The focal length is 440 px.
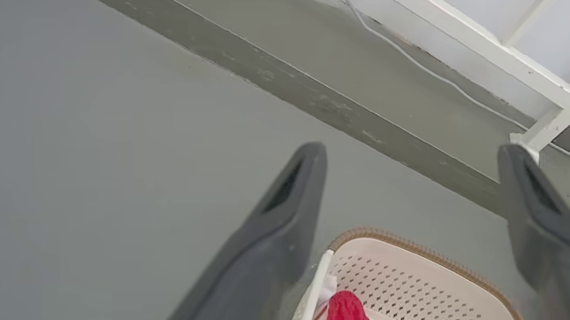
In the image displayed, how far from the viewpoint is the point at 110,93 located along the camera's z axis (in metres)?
0.688

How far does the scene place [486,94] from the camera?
0.982 metres

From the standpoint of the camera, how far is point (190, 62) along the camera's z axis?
0.785 meters

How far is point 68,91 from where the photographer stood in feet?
2.184

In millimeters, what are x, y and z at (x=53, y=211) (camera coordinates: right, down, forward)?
(-252, 56, 558)

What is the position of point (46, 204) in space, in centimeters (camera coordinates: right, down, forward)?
(-26.1, 4.8, 56.1)

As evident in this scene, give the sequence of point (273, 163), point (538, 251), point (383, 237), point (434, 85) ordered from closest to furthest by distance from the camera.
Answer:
point (538, 251) < point (383, 237) < point (273, 163) < point (434, 85)

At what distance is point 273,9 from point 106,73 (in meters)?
0.317

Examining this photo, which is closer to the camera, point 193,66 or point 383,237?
point 383,237

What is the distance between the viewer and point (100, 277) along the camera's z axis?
0.531 meters

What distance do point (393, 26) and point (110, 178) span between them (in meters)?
0.721

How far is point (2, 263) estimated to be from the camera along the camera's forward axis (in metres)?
0.509

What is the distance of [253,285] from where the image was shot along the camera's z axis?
0.255 feet

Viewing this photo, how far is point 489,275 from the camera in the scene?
719 millimetres

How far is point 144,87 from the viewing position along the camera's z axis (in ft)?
2.349

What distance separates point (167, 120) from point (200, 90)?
0.086 m

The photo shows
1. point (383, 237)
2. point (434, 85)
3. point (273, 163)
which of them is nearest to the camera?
point (383, 237)

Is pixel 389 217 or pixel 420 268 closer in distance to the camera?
pixel 420 268

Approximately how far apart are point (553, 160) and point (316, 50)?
0.607m

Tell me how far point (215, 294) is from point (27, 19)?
2.531 ft

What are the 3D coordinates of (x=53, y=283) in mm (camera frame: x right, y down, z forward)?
(-231, 125, 513)

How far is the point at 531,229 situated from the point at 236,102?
2.329 ft
